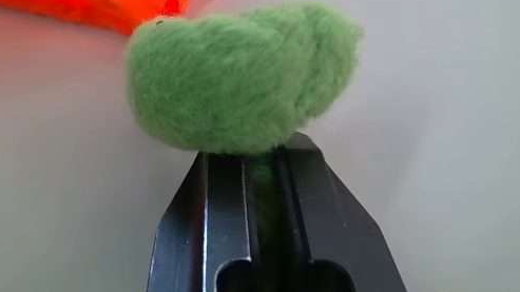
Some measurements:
How far away does the little green fuzzy tuft sit from the point where this was shot in cm?
Answer:
6.7
What's your best estimate of how long the little green fuzzy tuft is in cm?
Answer:
4.2
teleop here, will the little green fuzzy tuft fit between the pads at 4.4 centimeters open? Answer yes or no.
Answer:
Yes
